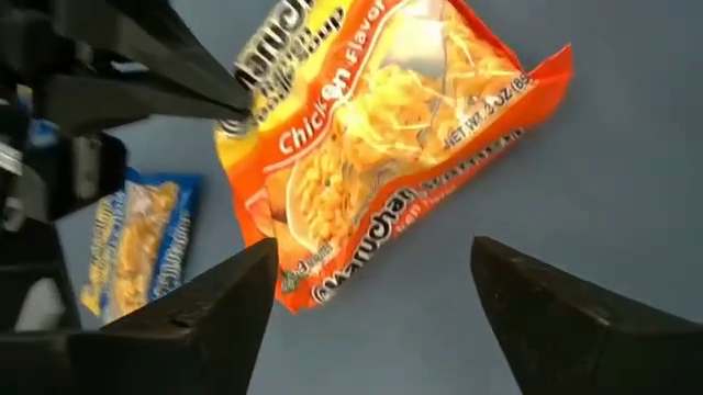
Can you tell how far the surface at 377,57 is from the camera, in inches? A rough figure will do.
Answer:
Depth: 5 in.
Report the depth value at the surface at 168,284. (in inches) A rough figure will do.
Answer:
Depth: 9 in.
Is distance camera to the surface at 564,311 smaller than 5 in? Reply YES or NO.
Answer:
YES
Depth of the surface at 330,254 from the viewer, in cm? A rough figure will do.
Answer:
Approximately 15 cm.
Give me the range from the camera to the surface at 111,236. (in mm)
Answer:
The depth is 253 mm.
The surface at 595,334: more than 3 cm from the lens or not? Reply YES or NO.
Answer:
YES
